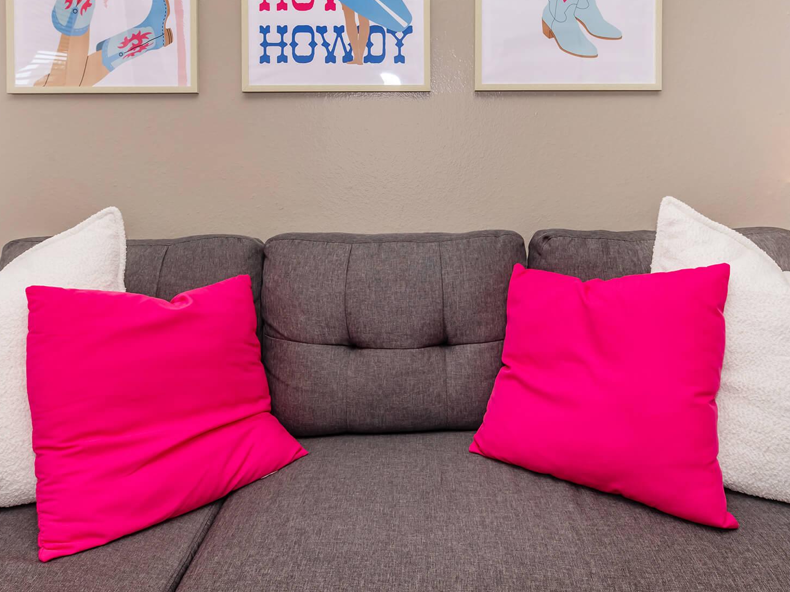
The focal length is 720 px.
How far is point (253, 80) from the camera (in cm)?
175.6
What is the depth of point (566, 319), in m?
1.330
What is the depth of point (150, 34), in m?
1.749
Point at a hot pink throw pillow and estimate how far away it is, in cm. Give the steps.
Pixel: (145, 409)
Opposite edges: (38, 513), (251, 301)
Span in pixels = √((251 - 38)² + (513 - 301)²) = 301 px
Real span ≈ 51.3 cm
Depth = focal length · real span / span in pixels = 720 · 51.3 / 301 = 122.7 cm
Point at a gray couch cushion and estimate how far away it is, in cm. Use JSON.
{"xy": [634, 250], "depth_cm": 150.6}
